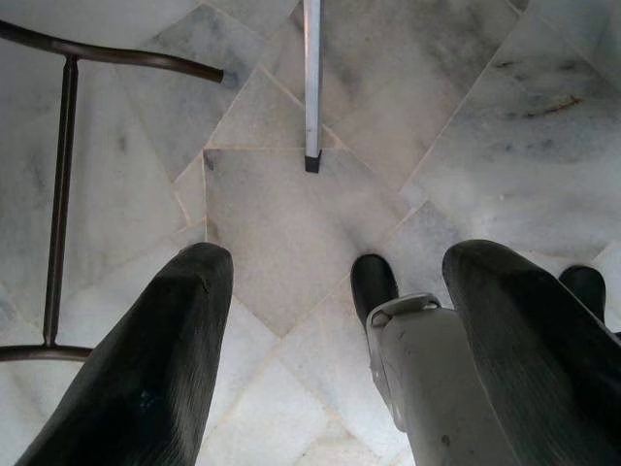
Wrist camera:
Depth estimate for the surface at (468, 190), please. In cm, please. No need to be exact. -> 61
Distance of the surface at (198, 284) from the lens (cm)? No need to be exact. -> 7
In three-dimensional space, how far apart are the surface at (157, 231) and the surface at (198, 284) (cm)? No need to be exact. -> 63
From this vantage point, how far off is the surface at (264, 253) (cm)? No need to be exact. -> 64
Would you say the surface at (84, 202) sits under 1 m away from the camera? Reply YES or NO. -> YES
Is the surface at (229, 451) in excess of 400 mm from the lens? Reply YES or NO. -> YES
